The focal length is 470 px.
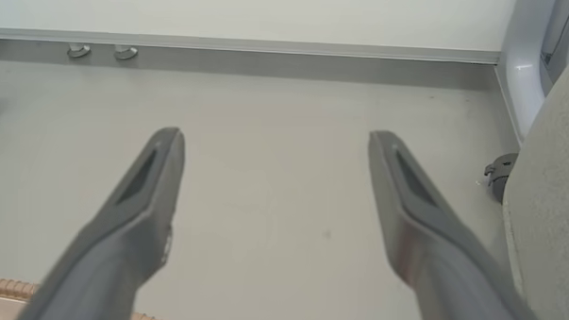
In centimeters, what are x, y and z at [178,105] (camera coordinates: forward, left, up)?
(65.4, 15.1, 7.8)

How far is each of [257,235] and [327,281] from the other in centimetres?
8.8

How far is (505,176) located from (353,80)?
0.255 meters

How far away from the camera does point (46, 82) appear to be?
0.704 metres

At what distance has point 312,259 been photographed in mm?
484

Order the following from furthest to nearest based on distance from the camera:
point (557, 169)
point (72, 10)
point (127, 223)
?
point (72, 10) > point (557, 169) > point (127, 223)

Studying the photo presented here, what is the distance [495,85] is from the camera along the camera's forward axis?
25.68 inches

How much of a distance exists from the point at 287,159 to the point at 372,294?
190mm

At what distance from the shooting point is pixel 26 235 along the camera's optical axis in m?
0.515

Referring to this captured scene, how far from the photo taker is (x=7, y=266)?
491 mm

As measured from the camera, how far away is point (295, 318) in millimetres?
445

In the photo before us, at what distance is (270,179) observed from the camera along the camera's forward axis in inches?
21.85

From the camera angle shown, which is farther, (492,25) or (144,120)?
(144,120)

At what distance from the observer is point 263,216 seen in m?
0.520

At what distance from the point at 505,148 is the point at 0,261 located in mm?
588

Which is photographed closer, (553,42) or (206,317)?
(206,317)

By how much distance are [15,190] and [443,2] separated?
0.570m

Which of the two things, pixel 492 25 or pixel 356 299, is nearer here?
pixel 356 299

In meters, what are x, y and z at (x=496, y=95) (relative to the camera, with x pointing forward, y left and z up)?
(0.635, -0.288, 0.088)

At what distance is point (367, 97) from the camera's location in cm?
64.5

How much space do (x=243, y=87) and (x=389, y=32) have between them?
0.724ft

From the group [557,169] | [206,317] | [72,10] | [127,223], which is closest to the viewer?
[127,223]

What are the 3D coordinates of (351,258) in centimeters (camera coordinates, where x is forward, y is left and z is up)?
(48.4, -6.7, -9.7)
